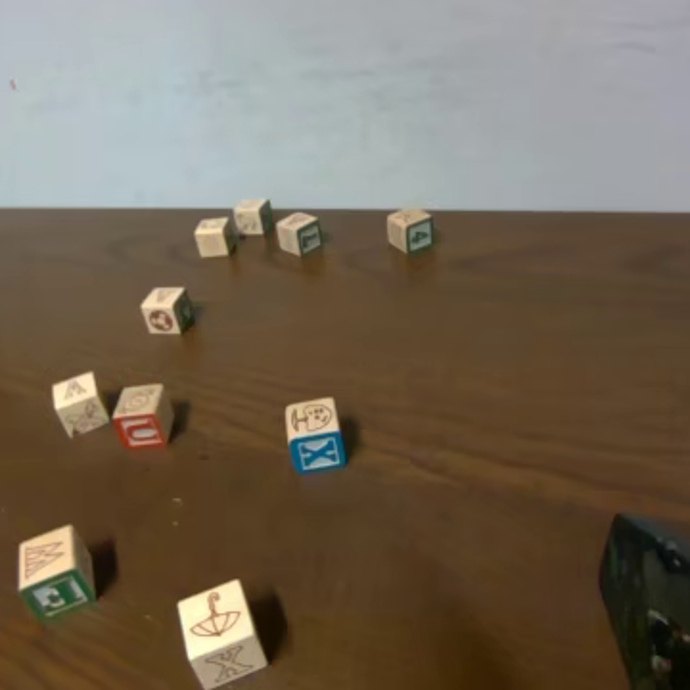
Prompt: Should the hand be moved left or right to match up with the block located at (225, 652)?
Response: left

Prompt: Is the block located at (225, 652) still farther away than 6 cm along the line the tool tip is pointing? Write 1 for yes and 0 for no.
Response: 1

Prompt: quick one: wrist camera frame, up or down for the fingers to point at the block located at (225, 652)
Response: down

